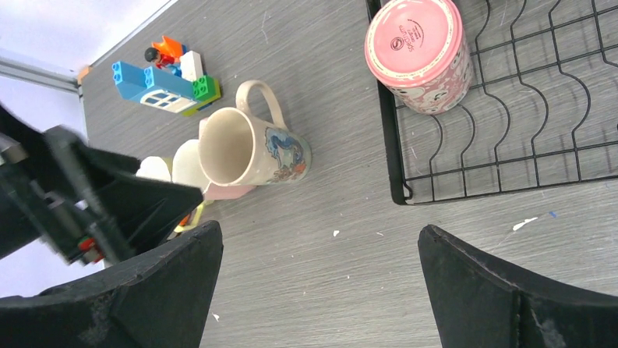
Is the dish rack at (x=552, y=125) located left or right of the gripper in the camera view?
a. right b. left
a. right

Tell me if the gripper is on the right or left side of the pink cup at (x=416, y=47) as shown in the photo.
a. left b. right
a. left

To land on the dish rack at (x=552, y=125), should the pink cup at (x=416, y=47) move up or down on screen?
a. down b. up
a. down

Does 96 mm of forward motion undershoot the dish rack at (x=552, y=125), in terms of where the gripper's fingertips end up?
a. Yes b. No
a. Yes

